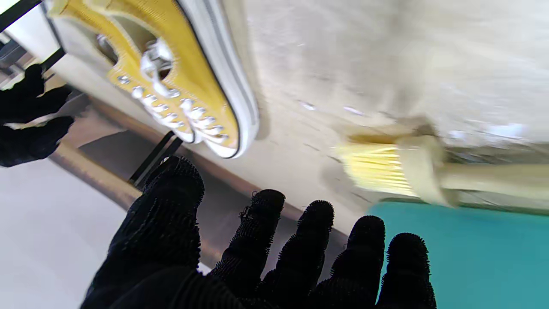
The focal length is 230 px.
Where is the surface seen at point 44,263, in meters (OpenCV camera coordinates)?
(-0.525, 0.234, 0.541)

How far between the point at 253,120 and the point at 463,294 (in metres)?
0.24

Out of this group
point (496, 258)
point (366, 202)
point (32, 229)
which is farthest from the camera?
point (32, 229)

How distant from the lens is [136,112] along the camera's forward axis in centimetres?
64.5

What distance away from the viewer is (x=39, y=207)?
0.60 m

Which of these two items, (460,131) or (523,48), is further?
(460,131)

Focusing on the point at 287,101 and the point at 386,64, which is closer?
the point at 386,64

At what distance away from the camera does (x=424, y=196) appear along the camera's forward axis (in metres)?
0.19

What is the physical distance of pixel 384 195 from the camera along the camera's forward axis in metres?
0.29

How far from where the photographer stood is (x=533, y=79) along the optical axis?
109 millimetres

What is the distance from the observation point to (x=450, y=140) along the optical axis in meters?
0.17

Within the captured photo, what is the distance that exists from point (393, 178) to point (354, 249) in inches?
4.83

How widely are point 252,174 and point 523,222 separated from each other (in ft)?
1.42

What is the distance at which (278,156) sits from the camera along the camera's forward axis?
36.8 cm

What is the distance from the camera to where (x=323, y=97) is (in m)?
0.20

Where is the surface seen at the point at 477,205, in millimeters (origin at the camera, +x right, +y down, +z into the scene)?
(187, 37, 208)

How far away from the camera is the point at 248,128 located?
0.26 meters

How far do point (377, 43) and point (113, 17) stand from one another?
0.581 ft

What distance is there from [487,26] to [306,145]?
7.76 inches

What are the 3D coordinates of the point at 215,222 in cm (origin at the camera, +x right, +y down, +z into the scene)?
(-12.5, 13.7, 55.5)

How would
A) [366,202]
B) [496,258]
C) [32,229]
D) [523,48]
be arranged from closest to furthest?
[523,48] < [496,258] < [366,202] < [32,229]

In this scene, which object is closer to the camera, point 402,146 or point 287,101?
point 402,146

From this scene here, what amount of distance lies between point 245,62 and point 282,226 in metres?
0.41
